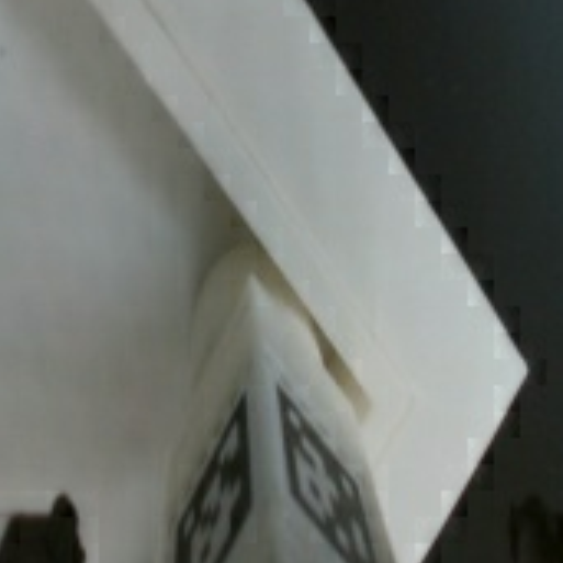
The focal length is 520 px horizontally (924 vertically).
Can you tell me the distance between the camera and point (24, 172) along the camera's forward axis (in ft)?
0.43

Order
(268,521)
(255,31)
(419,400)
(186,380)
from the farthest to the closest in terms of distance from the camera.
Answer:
(186,380), (419,400), (255,31), (268,521)

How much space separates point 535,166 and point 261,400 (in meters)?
0.10

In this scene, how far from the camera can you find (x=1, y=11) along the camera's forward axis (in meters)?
0.12

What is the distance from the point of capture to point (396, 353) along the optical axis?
0.399ft

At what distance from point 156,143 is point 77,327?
3.6 cm

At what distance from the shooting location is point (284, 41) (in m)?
0.10

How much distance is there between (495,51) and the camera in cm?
14.0

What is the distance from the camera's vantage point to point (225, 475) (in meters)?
0.08

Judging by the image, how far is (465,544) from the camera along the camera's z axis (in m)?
0.17

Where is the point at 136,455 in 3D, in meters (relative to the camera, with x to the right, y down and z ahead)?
(-0.042, 0.028, 0.149)

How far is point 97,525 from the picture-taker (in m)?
0.15

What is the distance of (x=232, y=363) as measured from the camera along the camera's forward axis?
0.10 metres

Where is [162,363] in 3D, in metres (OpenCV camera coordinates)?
(-0.033, 0.013, 0.144)

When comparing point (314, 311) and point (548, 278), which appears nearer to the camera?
point (314, 311)

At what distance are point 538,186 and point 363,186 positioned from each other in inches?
2.56

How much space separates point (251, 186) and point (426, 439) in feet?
0.18

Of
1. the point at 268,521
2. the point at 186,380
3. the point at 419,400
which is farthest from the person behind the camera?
the point at 186,380

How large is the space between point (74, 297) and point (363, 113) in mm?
81

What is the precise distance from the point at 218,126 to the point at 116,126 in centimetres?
3.8

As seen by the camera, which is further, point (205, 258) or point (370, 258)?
point (205, 258)

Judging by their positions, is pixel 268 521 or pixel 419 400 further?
pixel 419 400

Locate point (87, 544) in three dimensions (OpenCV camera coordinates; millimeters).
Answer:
(-57, 44, 152)
